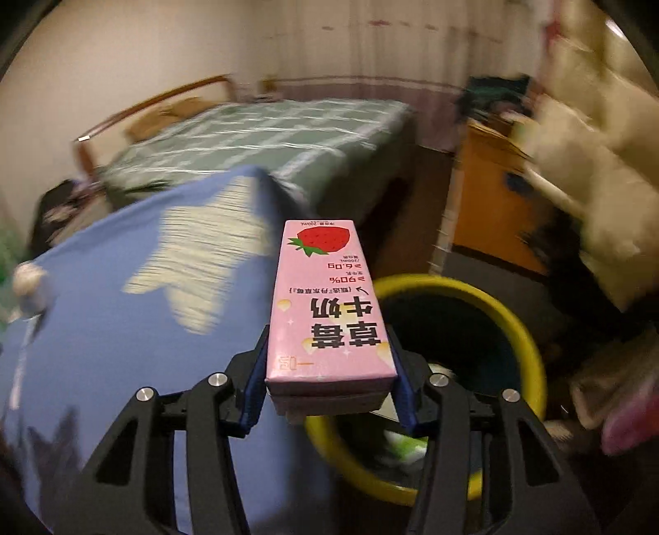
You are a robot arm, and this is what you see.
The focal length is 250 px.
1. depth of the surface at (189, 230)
0.272 m
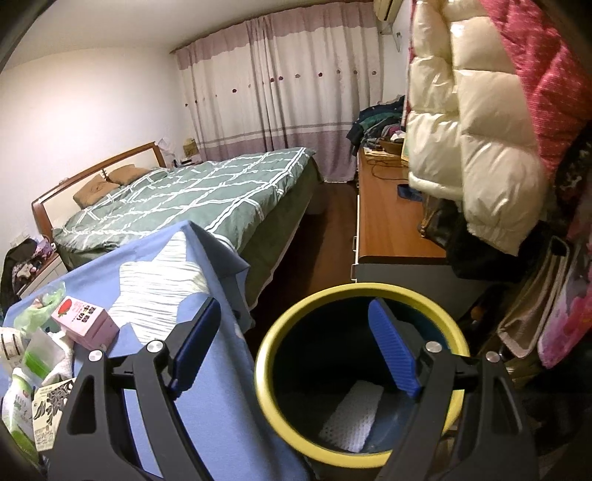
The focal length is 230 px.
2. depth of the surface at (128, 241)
0.839 m
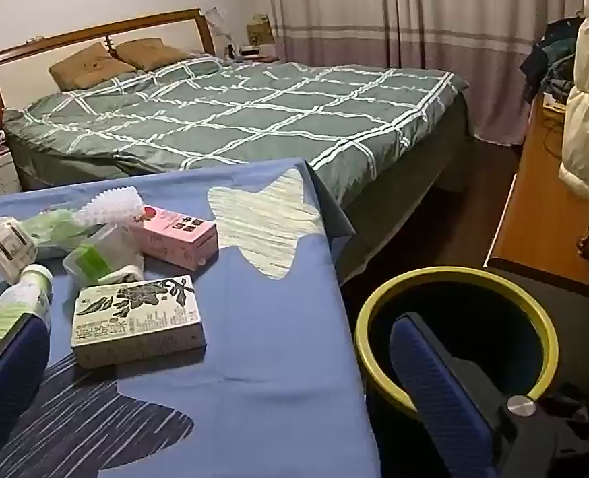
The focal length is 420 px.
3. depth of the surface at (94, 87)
2.117 m
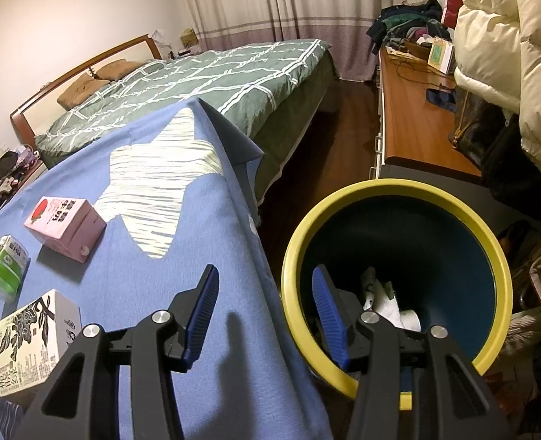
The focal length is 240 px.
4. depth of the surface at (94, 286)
0.156 m
